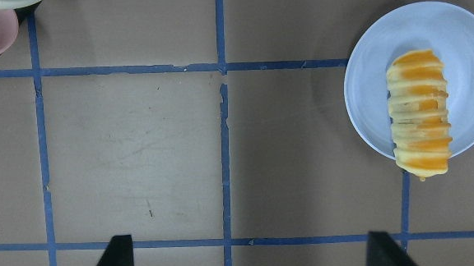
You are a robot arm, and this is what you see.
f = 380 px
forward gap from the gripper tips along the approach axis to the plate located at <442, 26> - 33.3 cm.
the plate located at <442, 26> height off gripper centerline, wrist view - Up by 12.0 cm.
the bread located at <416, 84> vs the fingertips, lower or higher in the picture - Higher.
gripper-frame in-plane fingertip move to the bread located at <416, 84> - Right by 21.8 cm, up by 5.0 cm.
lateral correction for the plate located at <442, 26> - Right.
